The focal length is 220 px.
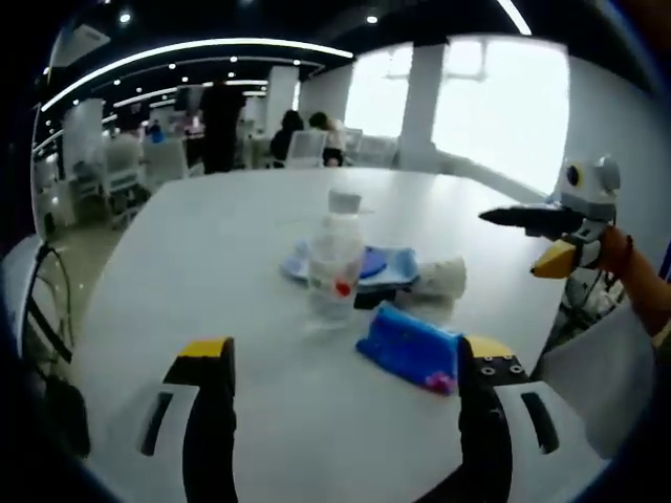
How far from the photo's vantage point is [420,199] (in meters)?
0.844

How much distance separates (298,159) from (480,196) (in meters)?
1.723

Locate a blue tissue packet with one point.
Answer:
(411, 351)

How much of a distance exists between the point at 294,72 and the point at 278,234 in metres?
5.880

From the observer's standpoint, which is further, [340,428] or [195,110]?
[195,110]

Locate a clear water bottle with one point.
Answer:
[336,257]

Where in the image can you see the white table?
[210,262]

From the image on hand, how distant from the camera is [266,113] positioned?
14.816 feet

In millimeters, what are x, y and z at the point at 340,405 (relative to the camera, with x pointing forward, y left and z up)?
(184, 4, -162)

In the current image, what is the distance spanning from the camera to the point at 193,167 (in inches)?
70.12

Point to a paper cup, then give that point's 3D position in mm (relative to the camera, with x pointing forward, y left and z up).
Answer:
(440, 275), at (319, -149, -45)

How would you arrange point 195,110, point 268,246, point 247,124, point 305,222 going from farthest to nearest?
point 247,124, point 195,110, point 305,222, point 268,246

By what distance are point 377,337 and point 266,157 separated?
289.7cm

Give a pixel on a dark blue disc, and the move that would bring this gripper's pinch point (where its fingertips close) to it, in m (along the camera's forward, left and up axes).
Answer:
[383, 262], offset (0.247, -0.069, 0.022)

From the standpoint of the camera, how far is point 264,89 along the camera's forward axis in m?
4.522

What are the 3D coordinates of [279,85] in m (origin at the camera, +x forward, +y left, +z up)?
(4.277, 1.595, 3.959)

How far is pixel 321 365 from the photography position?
0.225 m

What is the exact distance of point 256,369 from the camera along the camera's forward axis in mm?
205

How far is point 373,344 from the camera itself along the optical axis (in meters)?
0.242

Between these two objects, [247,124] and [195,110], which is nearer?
[195,110]

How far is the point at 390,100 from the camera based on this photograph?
3.004 m

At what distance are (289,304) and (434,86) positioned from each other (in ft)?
10.439
